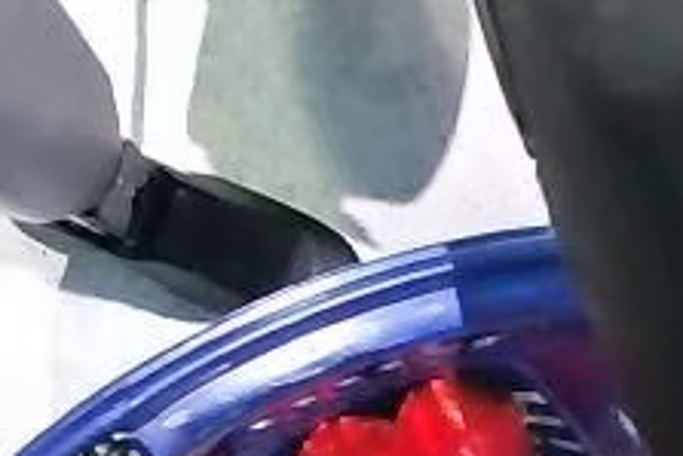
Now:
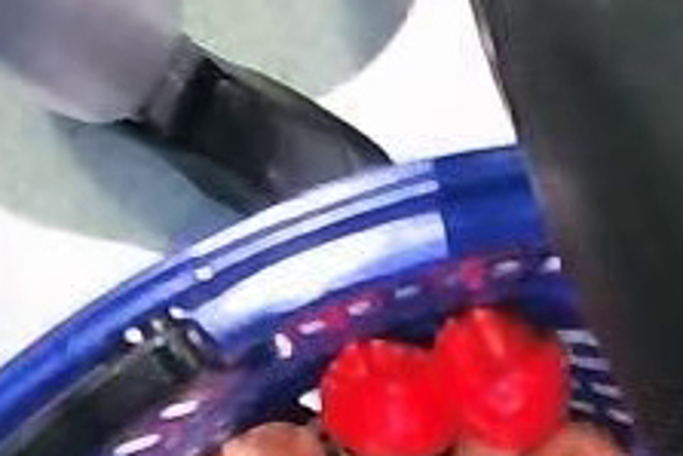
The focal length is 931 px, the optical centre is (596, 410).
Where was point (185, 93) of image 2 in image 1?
[139, 202]
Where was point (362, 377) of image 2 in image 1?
[334, 454]
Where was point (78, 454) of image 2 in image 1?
out of view
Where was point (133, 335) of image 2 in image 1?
out of view
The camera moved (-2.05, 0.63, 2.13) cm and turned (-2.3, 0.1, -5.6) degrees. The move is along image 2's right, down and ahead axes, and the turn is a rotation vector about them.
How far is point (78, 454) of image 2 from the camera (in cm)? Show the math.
Same point in image 1: out of view, so can't triangulate
Depth by eye ≈ 18.5 cm
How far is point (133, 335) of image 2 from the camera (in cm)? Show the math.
Same point in image 1: out of view, so can't triangulate
Depth by eye ≈ 18.1 cm
